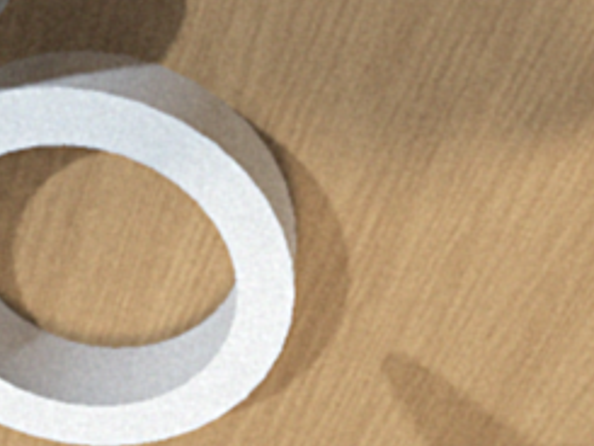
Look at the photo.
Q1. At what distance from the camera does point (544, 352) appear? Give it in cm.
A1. Estimated at 24.2 centimetres.

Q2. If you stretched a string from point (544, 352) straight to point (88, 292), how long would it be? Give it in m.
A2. I get 0.129 metres.

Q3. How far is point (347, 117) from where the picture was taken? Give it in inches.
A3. Roughly 8.2 inches.

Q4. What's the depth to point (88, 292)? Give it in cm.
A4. Depth: 23.6 centimetres.

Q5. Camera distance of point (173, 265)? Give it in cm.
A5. Looks like 23.0 centimetres.

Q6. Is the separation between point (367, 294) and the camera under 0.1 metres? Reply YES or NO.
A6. NO

